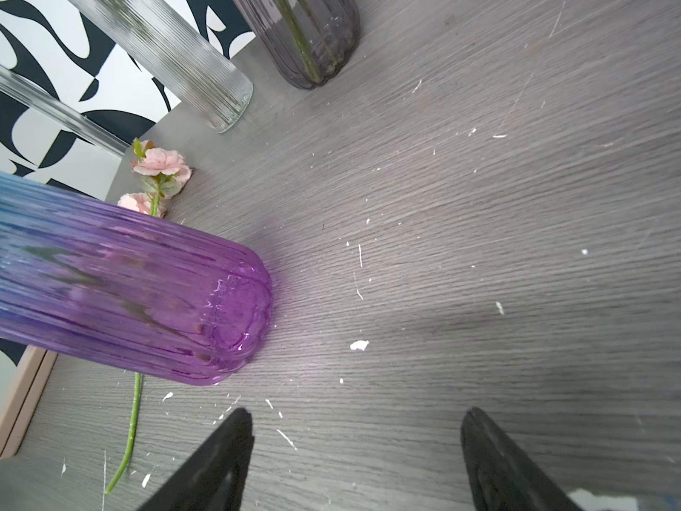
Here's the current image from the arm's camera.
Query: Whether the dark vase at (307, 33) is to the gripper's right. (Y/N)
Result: N
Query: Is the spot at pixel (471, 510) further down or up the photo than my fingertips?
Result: down
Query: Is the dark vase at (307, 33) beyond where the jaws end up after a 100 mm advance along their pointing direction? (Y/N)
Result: Y
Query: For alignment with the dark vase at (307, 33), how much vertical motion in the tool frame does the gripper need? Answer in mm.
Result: 141 mm up
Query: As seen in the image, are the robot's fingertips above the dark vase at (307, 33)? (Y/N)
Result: N
